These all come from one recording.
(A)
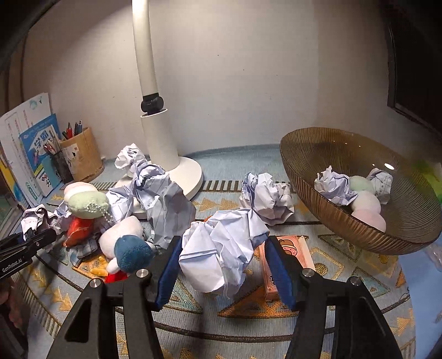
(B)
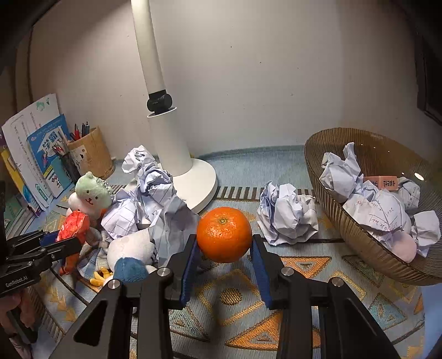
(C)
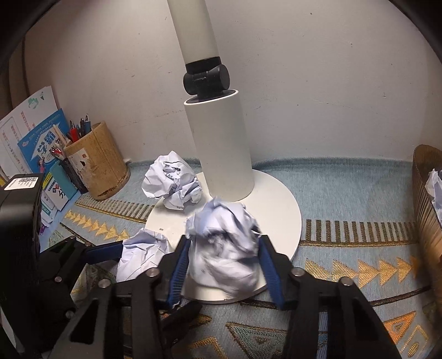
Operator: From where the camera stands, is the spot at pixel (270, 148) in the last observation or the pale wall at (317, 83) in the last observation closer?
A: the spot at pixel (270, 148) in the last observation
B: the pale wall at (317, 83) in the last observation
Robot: B
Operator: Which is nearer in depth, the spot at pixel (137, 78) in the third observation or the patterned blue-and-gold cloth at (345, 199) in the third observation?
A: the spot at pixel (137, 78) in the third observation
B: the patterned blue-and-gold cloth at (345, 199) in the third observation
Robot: B
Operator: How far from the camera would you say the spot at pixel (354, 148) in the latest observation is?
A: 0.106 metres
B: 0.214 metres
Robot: B
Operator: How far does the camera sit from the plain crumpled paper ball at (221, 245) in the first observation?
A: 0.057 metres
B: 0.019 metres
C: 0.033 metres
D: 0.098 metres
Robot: D
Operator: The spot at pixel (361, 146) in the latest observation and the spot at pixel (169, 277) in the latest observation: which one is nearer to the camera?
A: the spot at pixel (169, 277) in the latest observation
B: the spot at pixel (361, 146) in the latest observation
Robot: A
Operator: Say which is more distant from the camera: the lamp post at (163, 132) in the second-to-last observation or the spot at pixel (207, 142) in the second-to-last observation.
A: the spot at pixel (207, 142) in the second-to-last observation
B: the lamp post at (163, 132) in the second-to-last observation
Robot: A
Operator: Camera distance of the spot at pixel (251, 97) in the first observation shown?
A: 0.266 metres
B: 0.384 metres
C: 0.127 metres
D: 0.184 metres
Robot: A
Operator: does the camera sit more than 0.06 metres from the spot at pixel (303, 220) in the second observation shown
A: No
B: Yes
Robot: B
